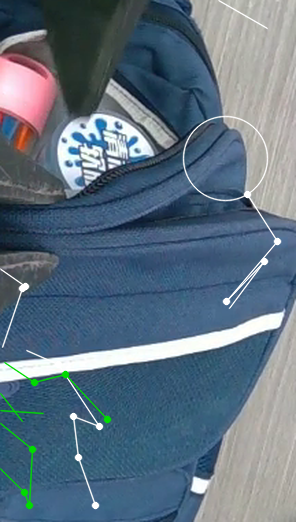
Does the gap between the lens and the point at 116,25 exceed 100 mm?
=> yes
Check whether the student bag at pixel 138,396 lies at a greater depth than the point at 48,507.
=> no
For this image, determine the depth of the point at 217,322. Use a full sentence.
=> Measured from the camera, the point at 217,322 is 193 mm away.
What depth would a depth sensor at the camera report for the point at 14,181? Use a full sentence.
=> The camera sees the point at 14,181 at a depth of 108 mm.
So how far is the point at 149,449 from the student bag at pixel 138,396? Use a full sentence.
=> The real-world distance between the point at 149,449 and the student bag at pixel 138,396 is approximately 29 mm.
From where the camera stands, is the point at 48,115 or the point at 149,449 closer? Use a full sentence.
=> Checking the point at 48,115 against the point at 149,449, the one with less depth is the point at 149,449.
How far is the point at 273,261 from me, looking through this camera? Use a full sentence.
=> The camera sees the point at 273,261 at a depth of 192 mm.
